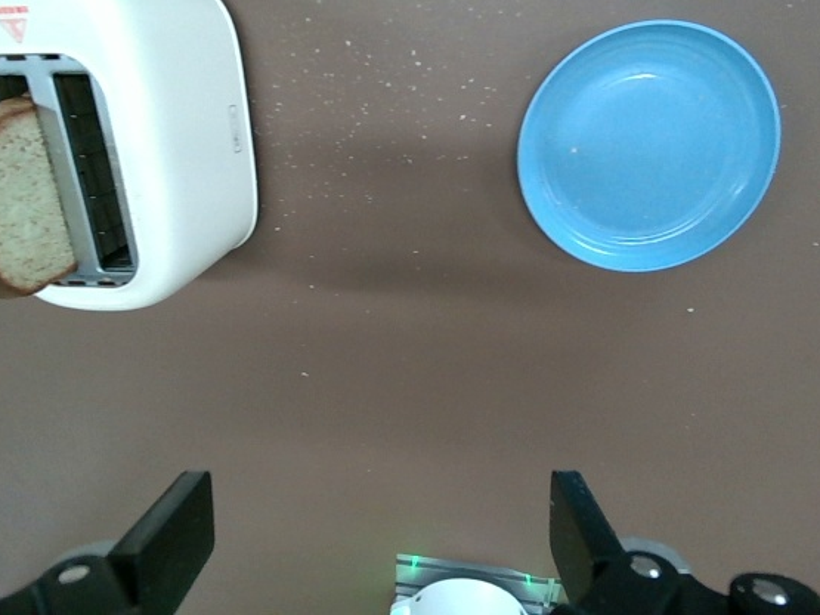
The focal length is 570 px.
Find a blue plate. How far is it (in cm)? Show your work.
Location: (649, 150)
Edges: (519, 146), (779, 146)
Span in the image = 779 - 519 = 260 px
Actual span ≈ 19.6 cm
Distance from the camera = focal length × actual span / span in the image = 570 × 19.6 / 260 = 43.0 cm
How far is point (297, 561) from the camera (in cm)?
70.2
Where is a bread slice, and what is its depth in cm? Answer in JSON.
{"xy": [6, 237], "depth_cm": 32.6}
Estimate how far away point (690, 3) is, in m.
0.427
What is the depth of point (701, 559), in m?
0.626
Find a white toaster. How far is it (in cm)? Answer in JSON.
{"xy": [124, 56], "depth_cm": 33.5}
